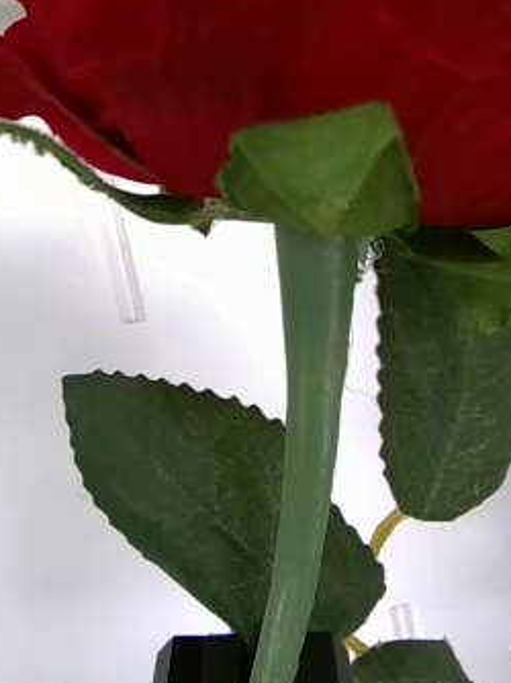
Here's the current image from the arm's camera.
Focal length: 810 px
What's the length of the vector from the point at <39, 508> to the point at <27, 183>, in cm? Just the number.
9.5
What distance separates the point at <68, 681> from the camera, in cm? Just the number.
25.0
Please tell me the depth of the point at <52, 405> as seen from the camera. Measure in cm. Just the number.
23.6
